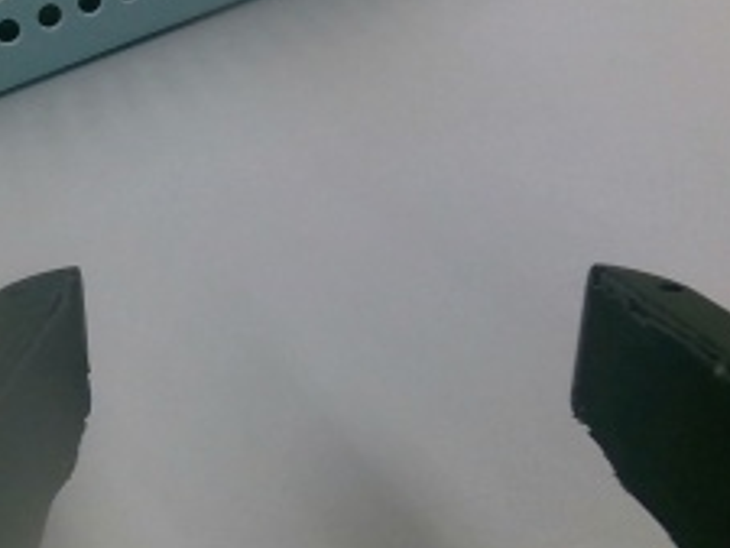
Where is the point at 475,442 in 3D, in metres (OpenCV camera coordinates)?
(0.024, 0.038, 0.162)

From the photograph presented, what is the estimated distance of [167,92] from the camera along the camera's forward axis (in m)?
0.239

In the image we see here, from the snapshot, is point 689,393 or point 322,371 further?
point 322,371

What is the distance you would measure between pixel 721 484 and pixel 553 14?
9.19 inches

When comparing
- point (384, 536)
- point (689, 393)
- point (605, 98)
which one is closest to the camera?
point (689, 393)

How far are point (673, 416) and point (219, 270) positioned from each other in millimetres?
130

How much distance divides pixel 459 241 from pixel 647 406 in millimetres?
114

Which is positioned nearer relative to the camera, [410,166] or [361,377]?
[361,377]

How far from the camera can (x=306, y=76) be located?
0.247 m

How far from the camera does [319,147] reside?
0.733 ft

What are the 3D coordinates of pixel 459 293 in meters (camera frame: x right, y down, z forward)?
(0.024, 0.005, 0.189)

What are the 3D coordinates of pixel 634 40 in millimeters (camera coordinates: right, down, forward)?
(95, -84, 266)

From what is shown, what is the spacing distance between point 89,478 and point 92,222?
0.080 metres

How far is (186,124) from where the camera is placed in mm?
228

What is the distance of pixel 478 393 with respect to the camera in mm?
170

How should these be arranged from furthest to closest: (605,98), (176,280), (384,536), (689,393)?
(605,98), (176,280), (384,536), (689,393)

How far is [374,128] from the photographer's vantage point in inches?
9.07

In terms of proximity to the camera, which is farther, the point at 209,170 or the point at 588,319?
the point at 209,170

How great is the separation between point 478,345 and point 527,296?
2.1cm

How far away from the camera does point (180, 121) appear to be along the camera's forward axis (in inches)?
9.05

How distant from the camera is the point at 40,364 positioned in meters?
0.074

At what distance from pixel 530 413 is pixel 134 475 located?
91 mm

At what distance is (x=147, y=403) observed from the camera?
0.535 ft
